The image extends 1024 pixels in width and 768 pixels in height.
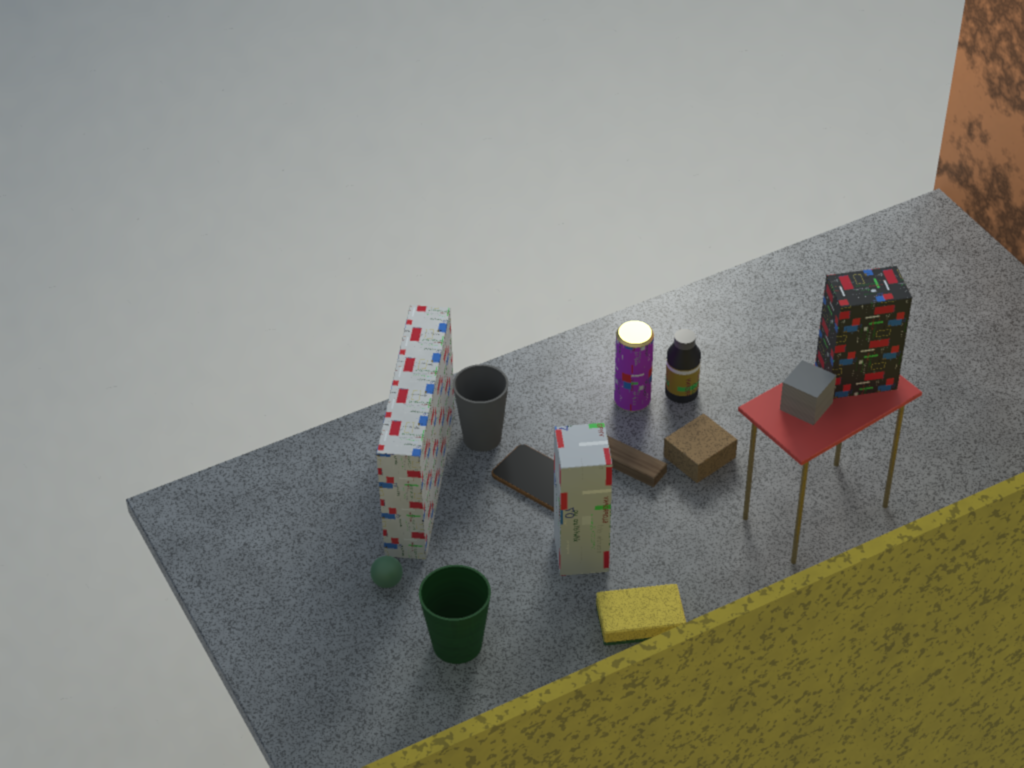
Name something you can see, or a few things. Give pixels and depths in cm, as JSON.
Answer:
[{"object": "cube", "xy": [807, 392], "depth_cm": 261.4}, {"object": "can", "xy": [633, 366], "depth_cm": 290.3}]

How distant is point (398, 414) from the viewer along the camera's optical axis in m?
2.688

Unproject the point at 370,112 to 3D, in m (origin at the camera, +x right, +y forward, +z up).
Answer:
(-0.337, 4.942, 0.647)

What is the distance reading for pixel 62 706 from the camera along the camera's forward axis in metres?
3.702

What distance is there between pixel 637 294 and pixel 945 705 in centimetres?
199.9

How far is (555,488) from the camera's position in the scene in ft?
8.908

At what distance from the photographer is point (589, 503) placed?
265.8 centimetres

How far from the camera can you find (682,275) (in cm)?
451.0

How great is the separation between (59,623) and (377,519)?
123.0cm

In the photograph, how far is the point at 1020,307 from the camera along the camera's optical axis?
3.118m

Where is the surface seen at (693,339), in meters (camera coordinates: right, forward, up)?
(0.255, 2.916, 0.063)

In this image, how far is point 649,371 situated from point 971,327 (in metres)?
0.521

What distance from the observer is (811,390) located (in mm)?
2617

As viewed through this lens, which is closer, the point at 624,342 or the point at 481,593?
the point at 481,593

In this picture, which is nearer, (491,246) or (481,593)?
(481,593)

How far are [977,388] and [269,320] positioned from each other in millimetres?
1864

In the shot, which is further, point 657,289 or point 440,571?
point 657,289

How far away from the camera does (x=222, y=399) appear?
4.254 meters
